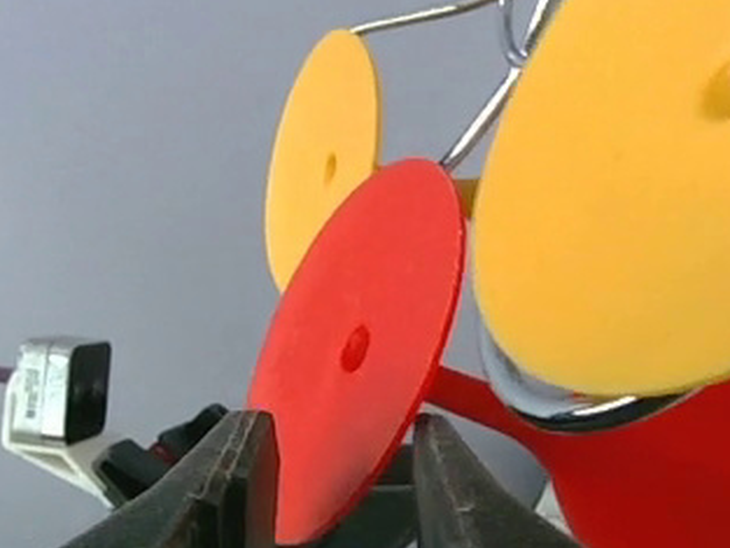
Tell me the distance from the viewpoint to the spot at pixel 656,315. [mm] 82 mm.
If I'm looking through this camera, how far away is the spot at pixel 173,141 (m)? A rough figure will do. 0.62 m.
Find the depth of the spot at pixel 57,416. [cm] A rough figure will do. 36 cm.
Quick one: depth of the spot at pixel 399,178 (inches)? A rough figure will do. 7 in.
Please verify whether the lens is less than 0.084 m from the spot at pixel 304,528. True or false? False.
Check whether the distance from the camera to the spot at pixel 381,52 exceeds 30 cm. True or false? True.
